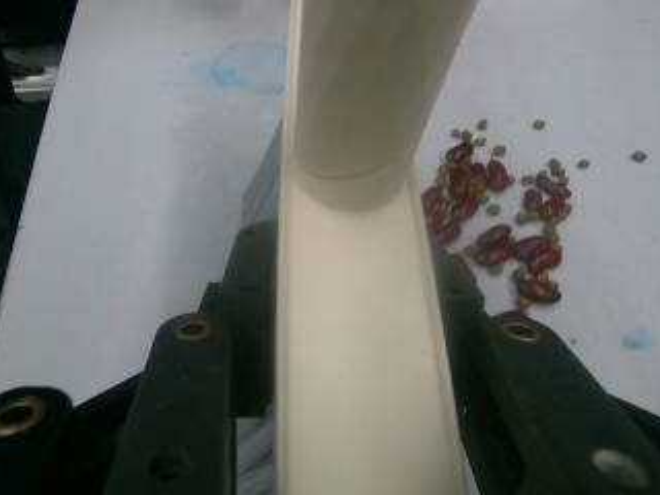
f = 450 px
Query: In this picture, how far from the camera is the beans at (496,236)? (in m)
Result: 0.186 m
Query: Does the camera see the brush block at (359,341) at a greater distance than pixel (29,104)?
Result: no
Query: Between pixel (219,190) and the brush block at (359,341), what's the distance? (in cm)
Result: 13.2 cm
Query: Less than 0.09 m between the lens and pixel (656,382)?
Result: no
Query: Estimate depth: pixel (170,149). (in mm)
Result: 201 mm
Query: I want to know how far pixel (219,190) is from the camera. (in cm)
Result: 18.9 cm
